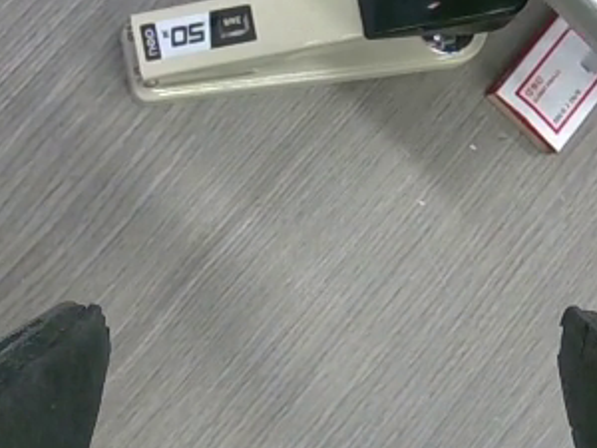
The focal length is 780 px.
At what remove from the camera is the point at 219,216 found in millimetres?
316

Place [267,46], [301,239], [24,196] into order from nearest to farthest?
[267,46], [24,196], [301,239]

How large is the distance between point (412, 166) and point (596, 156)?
90 millimetres

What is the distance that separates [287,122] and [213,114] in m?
0.030

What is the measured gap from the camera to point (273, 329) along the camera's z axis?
32.0 centimetres

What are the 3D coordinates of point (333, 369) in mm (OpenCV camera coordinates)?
(15, 61, 326)

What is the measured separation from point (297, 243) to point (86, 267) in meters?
0.083

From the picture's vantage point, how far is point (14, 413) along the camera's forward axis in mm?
109

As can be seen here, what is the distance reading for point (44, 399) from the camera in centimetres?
12.0

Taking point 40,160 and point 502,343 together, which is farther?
point 502,343

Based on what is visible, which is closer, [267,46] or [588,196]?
[267,46]

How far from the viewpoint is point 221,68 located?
0.941ft

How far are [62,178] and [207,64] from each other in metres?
0.074

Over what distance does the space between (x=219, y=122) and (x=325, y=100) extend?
0.148 feet

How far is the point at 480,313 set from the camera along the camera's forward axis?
340 mm

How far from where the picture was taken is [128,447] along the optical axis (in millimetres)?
308

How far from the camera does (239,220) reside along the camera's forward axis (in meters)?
0.318

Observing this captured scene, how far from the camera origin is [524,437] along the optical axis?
34.4cm

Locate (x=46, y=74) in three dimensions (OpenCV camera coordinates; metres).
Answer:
(-0.095, -0.057, 0.302)

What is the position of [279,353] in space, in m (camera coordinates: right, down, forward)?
(-0.007, 0.053, 0.321)

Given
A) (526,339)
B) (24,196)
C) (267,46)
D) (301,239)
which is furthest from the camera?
(526,339)

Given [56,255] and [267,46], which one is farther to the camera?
[56,255]

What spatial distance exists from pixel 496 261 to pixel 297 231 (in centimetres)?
9.1
